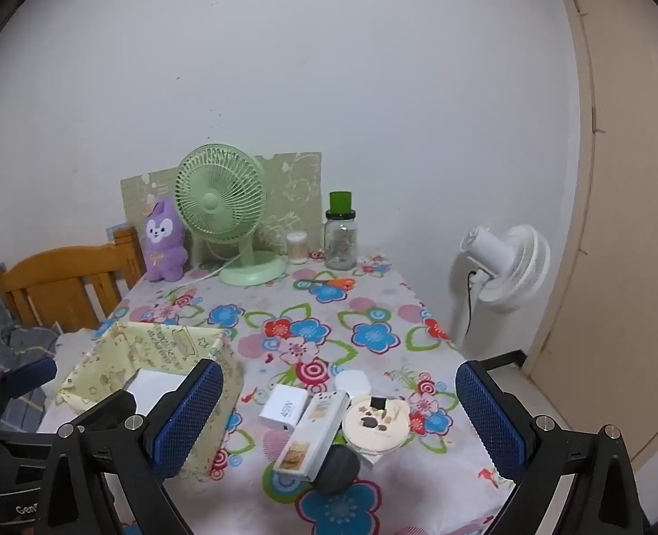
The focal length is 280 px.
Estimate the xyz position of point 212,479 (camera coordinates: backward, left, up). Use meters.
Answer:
(-0.221, 0.131, -0.228)

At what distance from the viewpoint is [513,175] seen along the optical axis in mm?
790

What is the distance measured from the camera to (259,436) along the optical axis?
0.282 m

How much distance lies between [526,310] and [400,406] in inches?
45.07

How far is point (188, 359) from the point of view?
0.334 metres

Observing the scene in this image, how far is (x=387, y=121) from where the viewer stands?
27.01 inches

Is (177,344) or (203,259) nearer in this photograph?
(177,344)

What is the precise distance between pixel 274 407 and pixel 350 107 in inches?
27.62

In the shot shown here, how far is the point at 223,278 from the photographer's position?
2.157 ft

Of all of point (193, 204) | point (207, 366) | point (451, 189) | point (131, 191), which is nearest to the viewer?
point (207, 366)

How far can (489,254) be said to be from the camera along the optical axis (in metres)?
0.695

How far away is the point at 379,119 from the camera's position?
0.681 metres

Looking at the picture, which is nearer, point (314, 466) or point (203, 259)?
point (314, 466)

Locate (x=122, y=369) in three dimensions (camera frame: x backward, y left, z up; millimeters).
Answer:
(-315, 312, -147)

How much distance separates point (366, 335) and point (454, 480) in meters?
0.278

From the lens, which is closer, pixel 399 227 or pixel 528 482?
pixel 528 482

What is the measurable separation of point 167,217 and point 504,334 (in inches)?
55.32

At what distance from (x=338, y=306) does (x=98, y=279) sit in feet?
2.606

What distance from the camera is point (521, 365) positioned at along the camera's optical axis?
3.860 feet

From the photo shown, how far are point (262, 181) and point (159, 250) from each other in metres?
0.353

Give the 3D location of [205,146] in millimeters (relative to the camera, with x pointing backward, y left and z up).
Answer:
(-475, 242, 238)

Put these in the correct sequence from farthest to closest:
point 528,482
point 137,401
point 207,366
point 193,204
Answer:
point 193,204 → point 137,401 → point 207,366 → point 528,482

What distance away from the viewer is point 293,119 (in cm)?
65.7
